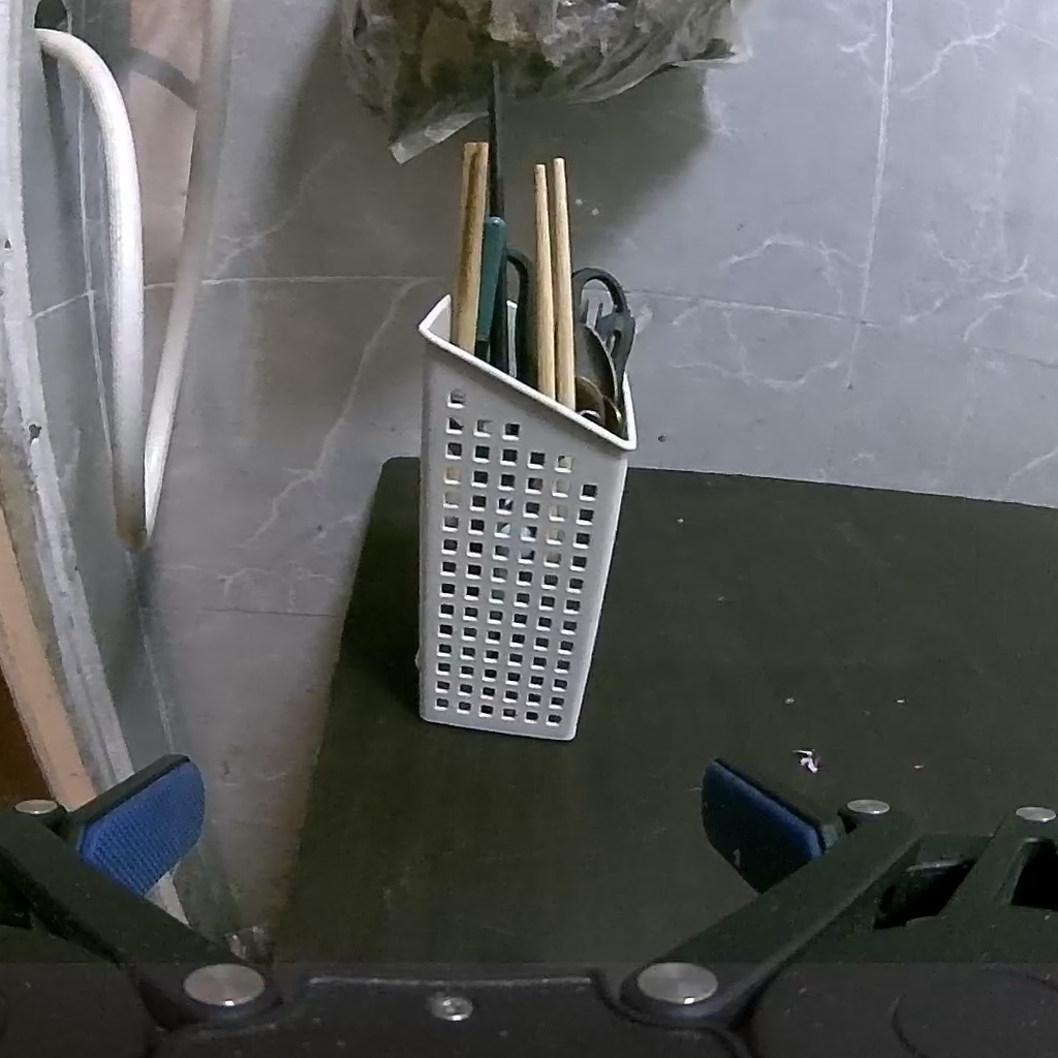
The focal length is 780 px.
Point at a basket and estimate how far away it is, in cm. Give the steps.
Pixel: (521, 481)
Endpoints: (421, 518), (617, 519)
Size in pixels = sqrt((617 - 421)^2 + (519 - 518)^2) = 196 px
Actual size ≈ 7.1 cm
Depth = focal length * actual size / size in pixels = 780 * 7.1 / 196 = 28.3 cm
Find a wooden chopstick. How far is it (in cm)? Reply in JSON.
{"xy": [560, 183], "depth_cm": 28.1}
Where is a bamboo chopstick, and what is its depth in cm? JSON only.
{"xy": [474, 164], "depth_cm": 27.7}
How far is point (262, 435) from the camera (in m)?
0.60
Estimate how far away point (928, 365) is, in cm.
54.8
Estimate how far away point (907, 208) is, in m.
0.48
